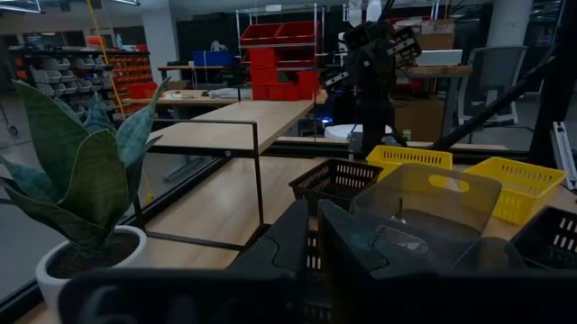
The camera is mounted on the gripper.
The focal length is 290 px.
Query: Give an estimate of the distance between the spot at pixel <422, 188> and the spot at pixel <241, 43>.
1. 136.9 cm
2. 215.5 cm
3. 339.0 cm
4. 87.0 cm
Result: 3
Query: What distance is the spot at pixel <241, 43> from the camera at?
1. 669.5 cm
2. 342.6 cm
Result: 2
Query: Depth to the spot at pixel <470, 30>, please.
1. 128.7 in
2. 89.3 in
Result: 1
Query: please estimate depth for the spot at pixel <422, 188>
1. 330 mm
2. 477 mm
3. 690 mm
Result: 2
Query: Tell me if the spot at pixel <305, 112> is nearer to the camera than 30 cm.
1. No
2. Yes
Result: 1
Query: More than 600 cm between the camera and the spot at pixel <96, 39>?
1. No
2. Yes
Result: 1
